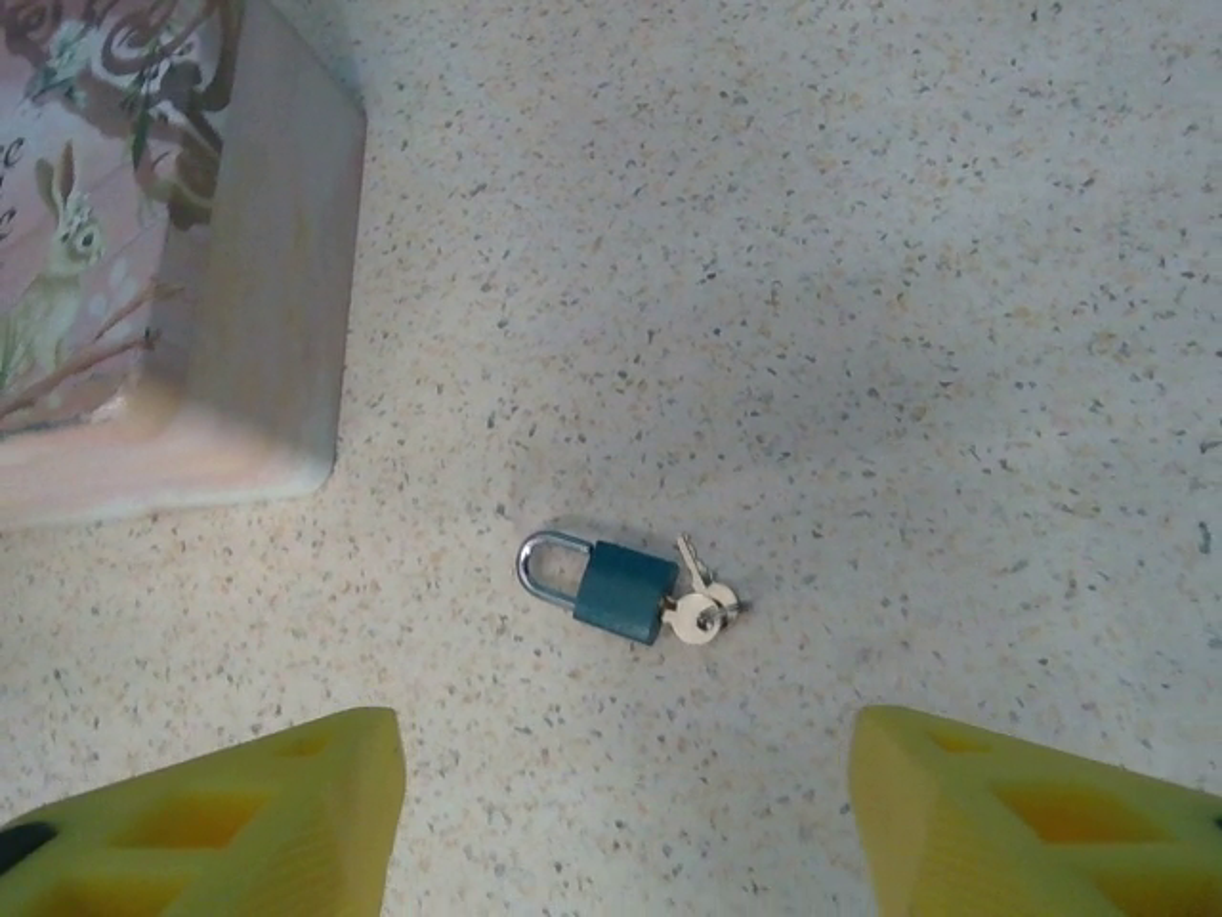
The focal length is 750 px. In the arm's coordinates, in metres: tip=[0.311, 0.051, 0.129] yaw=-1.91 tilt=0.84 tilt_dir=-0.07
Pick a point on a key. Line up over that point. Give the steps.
Key: pixel (703, 612)
Going straight down, the gripper lands at: (753, 736)
Gap right in the picture: about -0.011 m
Gap up in the picture: about 0.034 m
Picture right, in the arm's axes = (cos(yaw), sin(yaw)) = (cos(-1.91), sin(-1.91)) = (-0.333, -0.943)
Picture up, in the arm's axes = (-sin(yaw), cos(yaw)) = (0.943, -0.333)
Move = gap right * picture right + gap up * picture up = -0.011 * (-0.333, -0.943) + 0.034 * (0.943, -0.333) = (0.036, -0.001) m
New position = tip + move = (0.311, 0.051) + (0.036, -0.001) = (0.347, 0.050) m
Length of the move = sqrt(0.036^2 + (-0.001)^2) = 0.036 m
Lined up already (within 0.02 m)? 0.036 >= 0.02, so no
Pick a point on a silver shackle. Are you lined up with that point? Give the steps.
Silver shackle: pixel (543, 568)
Going straight down, the gripper lands at: (753, 736)
Gap right in the picture: about -0.061 m
Gap up in the picture: about 0.050 m
Picture right, in the arm's axes = (cos(yaw), sin(yaw)) = (cos(-1.91), sin(-1.91)) = (-0.333, -0.943)
Picture up, in the arm's axes = (-sin(yaw), cos(yaw)) = (0.943, -0.333)
Move = gap right * picture right + gap up * picture up = -0.061 * (-0.333, -0.943) + 0.050 * (0.943, -0.333) = (0.067, 0.041) m
New position = tip + move = (0.311, 0.051) + (0.067, 0.041) = (0.378, 0.092) m
Length of the move = sqrt(0.067^2 + 0.041^2) = 0.079 m
Lined up (within 0.02 m)? 0.079 >= 0.02, so no
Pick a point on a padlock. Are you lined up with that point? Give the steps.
Padlock: pixel (625, 591)
Going straight down, the gripper lands at: (753, 736)
Gap right in the picture: about -0.031 m
Gap up in the picture: about 0.040 m
Picture right, in the arm's axes = (cos(yaw), sin(yaw)) = (cos(-1.91), sin(-1.91)) = (-0.333, -0.943)
Picture up, in the arm's axes = (-sin(yaw), cos(yaw)) = (0.943, -0.333)
Move = gap right * picture right + gap up * picture up = -0.031 * (-0.333, -0.943) + 0.040 * (0.943, -0.333) = (0.048, 0.016) m
New position = tip + move = (0.311, 0.051) + (0.048, 0.016) = (0.359, 0.067) m
Length of the move = sqrt(0.048^2 + 0.016^2) = 0.051 m
Lined up (within 0.02 m)? 0.051 >= 0.02, so no
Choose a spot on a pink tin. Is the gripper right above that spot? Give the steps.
Pink tin: pixel (230, 325)
Going straight down, the gripper lands at: (753, 736)
Gap right in the picture: about -0.139 m
Gap up in the picture: about 0.118 m
Picture right, in the arm's axes = (cos(yaw), sin(yaw)) = (cos(-1.91), sin(-1.91)) = (-0.333, -0.943)
Picture up, in the arm's axes = (-sin(yaw), cos(yaw)) = (0.943, -0.333)
Move = gap right * picture right + gap up * picture up = -0.139 * (-0.333, -0.943) + 0.118 * (0.943, -0.333) = (0.158, 0.092) m
New position = tip + move = (0.311, 0.051) + (0.158, 0.092) = (0.469, 0.143) m
Length of the move = sqrt(0.158^2 + 0.092^2) = 0.183 m
Lined up (within 0.02 m)? 0.183 >= 0.02, so no
